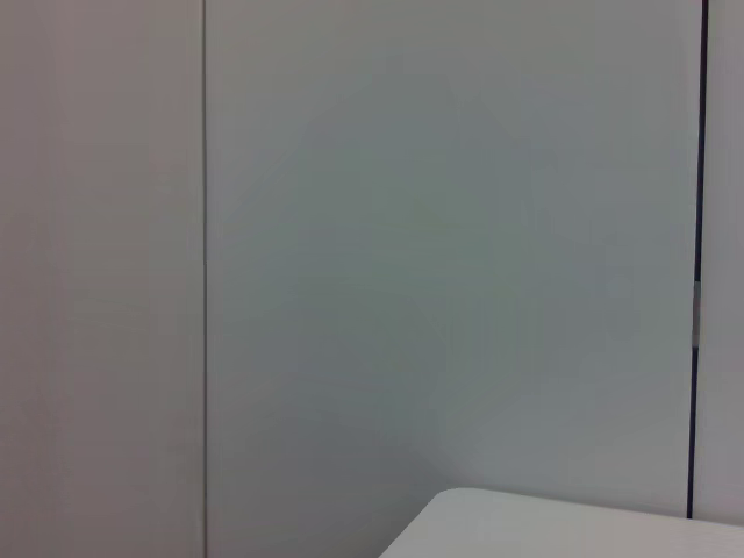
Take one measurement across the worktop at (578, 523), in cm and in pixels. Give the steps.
True span ≈ 22.0 cm
Endpoints: (410, 523), (720, 523)
Apparent span = 720 − 410 = 310 px
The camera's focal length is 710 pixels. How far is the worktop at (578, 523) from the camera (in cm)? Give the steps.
Distance from the camera = focal length × true span ÷ apparent span = 710 × 22.0 ÷ 310 = 50.4 cm
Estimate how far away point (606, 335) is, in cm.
52.2
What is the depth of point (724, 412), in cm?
50.1
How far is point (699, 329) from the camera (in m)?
0.502
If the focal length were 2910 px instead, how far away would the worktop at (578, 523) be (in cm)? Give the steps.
Distance from the camera = focal length × true span ÷ apparent span = 2910 × 22.0 ÷ 310 = 206.5 cm
